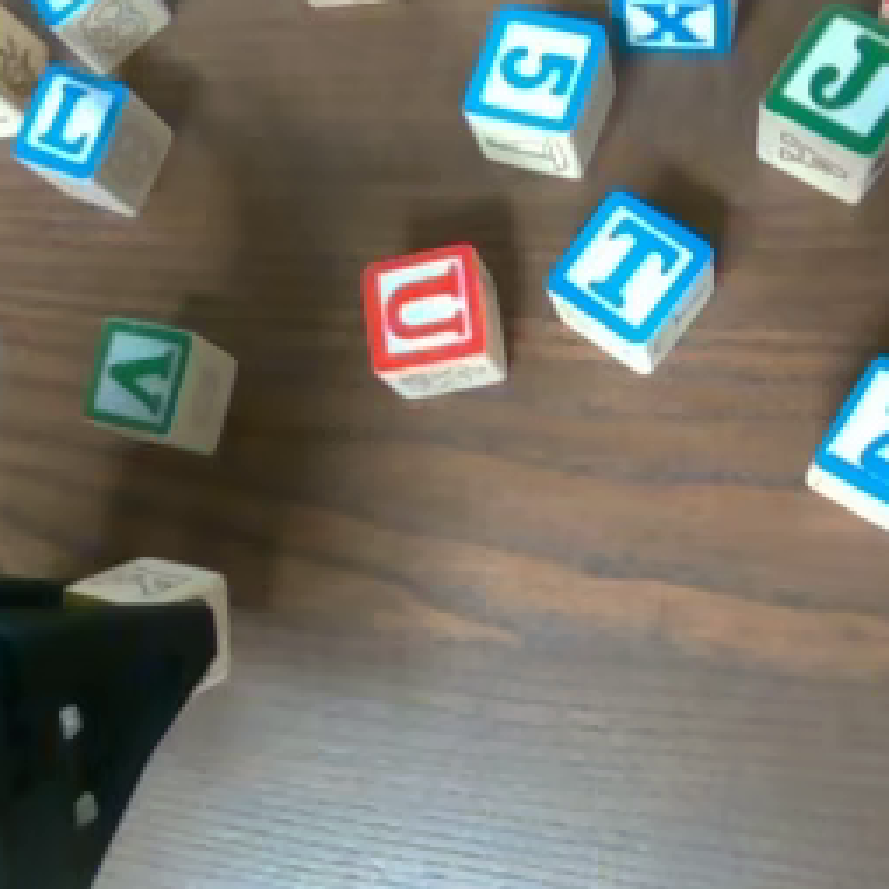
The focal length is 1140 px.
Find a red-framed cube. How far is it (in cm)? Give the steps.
Position in the image: (432, 302)
Opposite edges: (370, 336), (494, 311)
Size in pixels = sqrt((494 - 370)^2 + (336 - 311)^2) = 126 px
Actual size ≈ 3.2 cm
Distance from the camera = focal length * actual size / size in pixels = 1140 * 3.2 / 126 = 29.0 cm
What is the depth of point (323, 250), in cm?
33.3
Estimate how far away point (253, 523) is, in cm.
33.1
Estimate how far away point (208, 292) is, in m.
0.344
